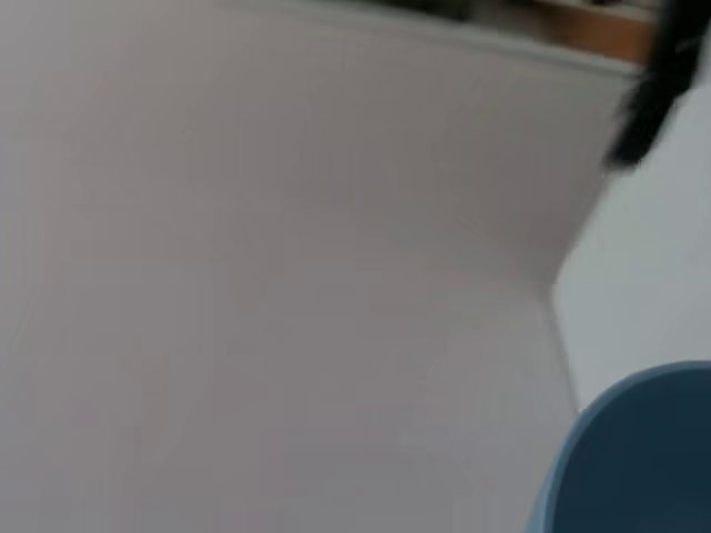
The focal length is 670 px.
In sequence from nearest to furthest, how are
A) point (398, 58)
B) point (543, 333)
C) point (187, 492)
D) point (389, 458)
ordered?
point (187, 492) < point (389, 458) < point (543, 333) < point (398, 58)

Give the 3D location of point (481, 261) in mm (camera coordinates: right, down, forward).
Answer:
(148, -9, 749)

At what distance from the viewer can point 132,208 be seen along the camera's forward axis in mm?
664

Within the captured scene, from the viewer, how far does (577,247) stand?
800 millimetres

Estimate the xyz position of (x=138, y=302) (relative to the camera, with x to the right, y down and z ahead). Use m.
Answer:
(-0.180, 0.028, 0.582)

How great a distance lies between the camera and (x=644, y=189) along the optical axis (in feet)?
2.027

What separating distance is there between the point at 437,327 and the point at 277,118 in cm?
35.7

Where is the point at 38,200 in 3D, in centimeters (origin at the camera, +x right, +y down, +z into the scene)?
(-29.0, -6.5, 63.9)

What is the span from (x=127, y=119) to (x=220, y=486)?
1.506ft

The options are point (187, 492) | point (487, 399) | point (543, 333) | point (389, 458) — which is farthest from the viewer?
point (543, 333)

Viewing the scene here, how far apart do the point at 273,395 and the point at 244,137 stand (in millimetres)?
366

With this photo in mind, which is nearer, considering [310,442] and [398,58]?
[310,442]

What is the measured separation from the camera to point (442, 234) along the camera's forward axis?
0.765 m

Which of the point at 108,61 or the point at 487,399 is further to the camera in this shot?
the point at 108,61

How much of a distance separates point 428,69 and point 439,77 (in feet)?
0.078

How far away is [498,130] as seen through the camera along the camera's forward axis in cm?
96.9

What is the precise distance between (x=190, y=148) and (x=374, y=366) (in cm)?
33.8

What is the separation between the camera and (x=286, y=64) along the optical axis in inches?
37.41

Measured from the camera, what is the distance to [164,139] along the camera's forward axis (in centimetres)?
75.9

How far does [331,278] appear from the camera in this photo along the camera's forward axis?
0.667 meters

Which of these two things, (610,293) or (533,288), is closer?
(610,293)

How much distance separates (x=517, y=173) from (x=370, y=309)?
0.360 m

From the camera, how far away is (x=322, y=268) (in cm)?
67.4
